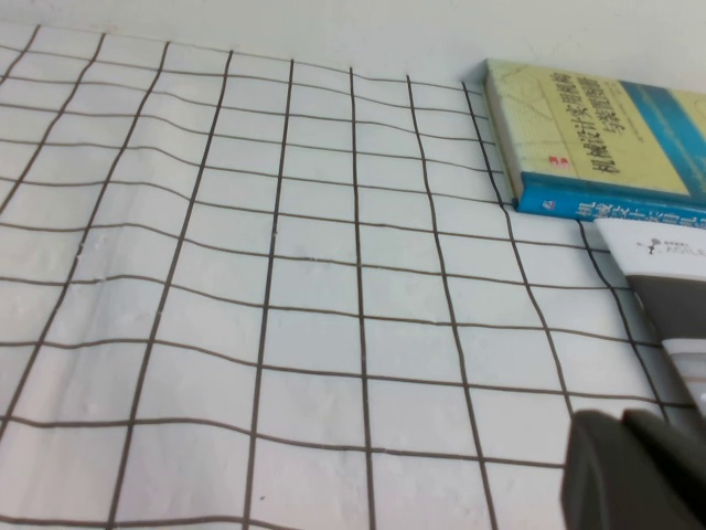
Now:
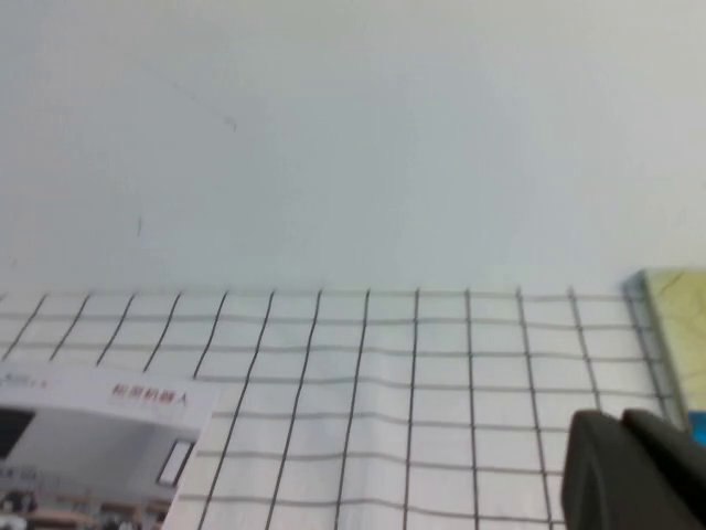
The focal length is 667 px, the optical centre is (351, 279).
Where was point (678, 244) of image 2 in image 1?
[526, 29]
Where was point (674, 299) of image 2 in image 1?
[515, 85]
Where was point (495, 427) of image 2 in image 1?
[308, 178]
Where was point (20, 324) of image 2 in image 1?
out of view
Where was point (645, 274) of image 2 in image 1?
[488, 63]
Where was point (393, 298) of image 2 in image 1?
[200, 51]
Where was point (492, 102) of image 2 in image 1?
out of view
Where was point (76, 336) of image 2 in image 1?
out of view
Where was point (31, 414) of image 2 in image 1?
out of view
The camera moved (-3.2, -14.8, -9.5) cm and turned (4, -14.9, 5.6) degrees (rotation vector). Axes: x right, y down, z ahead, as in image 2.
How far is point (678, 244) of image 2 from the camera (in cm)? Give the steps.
In image 1: (526, 29)
Lens distortion: small
Corrected for the turn = (526, 29) rotated by (-4, 14.9, -5.6) degrees = (696, 32)
Disparity in y = 32 - 244 = -212 px
Pixels from centre = 32 - 279 = -247 px
Depth = (focal length × move down - pixels from centre × move ahead) / disparity = (667 × (-14.8) - (-247) × (-9.5)) / (-212) = (-9871.6 - 2346.5) / (-212) = -12218.1 / (-212) = 57.6 cm
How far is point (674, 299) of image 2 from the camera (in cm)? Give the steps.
In image 1: (515, 85)
Lens distortion: small
Corrected for the turn = (515, 85) rotated by (-4, 14.9, -5.6) degrees = (690, 93)
Disparity in y = 93 - 299 = -206 px
Pixels from centre = 93 - 279 = -186 px
Depth = (focal length × move down - pixels from centre × move ahead) / disparity = (667 × (-14.8) - (-186) × (-9.5)) / (-206) = (-9871.6 - 1767) / (-206) = -11638.6 / (-206) = 56.5 cm
